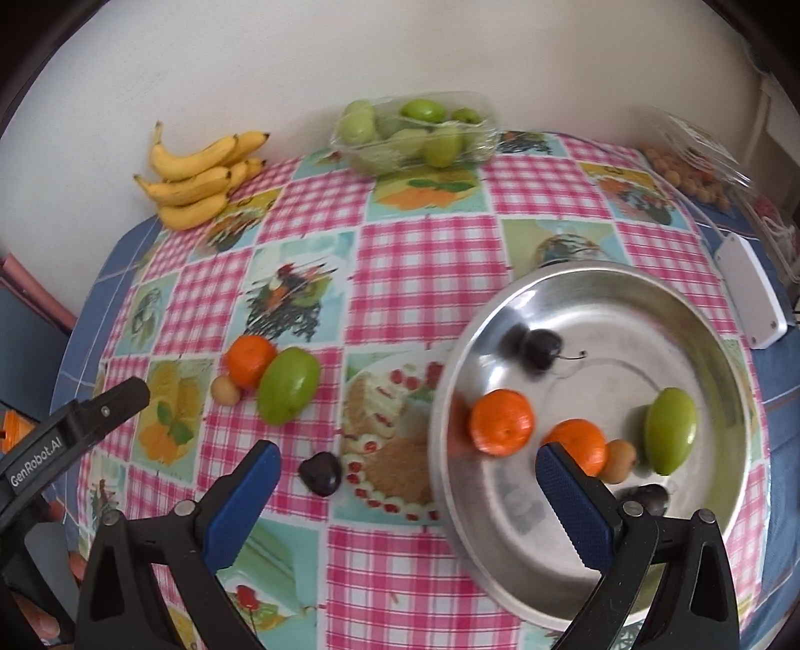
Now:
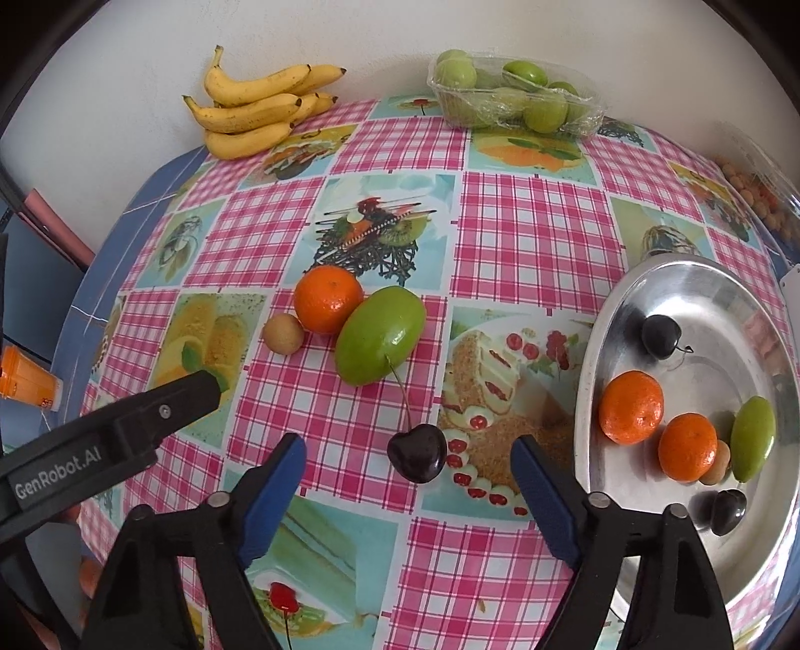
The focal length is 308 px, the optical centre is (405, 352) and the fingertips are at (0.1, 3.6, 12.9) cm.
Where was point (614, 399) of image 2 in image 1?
[477, 417]
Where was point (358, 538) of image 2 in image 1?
[292, 544]
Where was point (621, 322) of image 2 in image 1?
[491, 345]
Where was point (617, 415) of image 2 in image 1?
[481, 432]
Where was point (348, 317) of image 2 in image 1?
[262, 375]
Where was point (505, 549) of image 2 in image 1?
[403, 550]
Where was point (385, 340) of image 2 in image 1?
[286, 391]
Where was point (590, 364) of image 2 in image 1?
[443, 391]
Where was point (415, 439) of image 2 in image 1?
[314, 463]
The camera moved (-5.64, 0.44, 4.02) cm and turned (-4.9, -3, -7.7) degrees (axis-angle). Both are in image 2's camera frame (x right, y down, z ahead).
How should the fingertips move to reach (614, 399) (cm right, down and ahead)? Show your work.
In image 1: (477, 417)
Lens distortion: too large to triangulate
Depth by eye ~ 12.0 cm
Right of the camera ~ 9.9 cm
Down from the camera ~ 2.2 cm
Offset = (right, down, depth) - fingertips = (9.9, 2.2, 12.0) - (0.1, 3.6, 12.9) = (9.8, -1.4, -0.9) cm
Between the fingers? no
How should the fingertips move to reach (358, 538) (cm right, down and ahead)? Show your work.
In image 1: (292, 544)
Lens distortion: too large to triangulate
Depth by eye ~ 13.8 cm
Right of the camera ~ -2.5 cm
Down from the camera ~ 9.7 cm
Offset = (right, down, depth) - fingertips = (-2.5, 9.7, 13.8) - (0.1, 3.6, 12.9) = (-2.6, 6.1, 0.9) cm
Between the fingers? no
